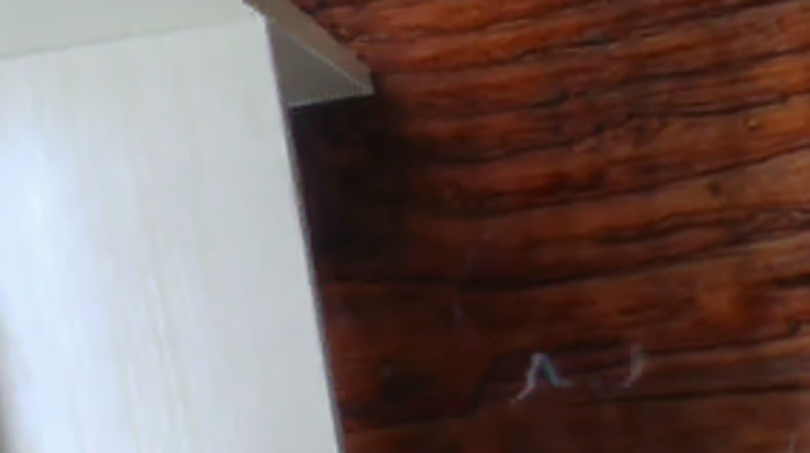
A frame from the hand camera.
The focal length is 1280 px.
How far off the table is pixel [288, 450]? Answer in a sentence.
Pixel [288, 450] is 26.3 centimeters above the table.

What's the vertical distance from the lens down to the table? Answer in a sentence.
The lens's height over the table is 60.5 centimeters.

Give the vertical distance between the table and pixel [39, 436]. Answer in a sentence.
Measured up from the table, pixel [39, 436] is at 26.3 centimeters.

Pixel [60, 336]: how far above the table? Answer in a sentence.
Relative to the table, the height of pixel [60, 336] is 26.3 centimeters.

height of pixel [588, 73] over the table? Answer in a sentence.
Measured up from the table, pixel [588, 73] is at 0.0 centimeters.

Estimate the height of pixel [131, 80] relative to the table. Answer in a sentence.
Relative to the table, the height of pixel [131, 80] is 26.3 centimeters.

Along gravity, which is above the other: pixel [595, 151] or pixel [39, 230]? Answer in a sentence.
The one that's higher is pixel [39, 230].

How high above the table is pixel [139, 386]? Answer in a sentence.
Measured up from the table, pixel [139, 386] is at 26.3 centimeters.

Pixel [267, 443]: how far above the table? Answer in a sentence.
Measured up from the table, pixel [267, 443] is at 26.3 centimeters.

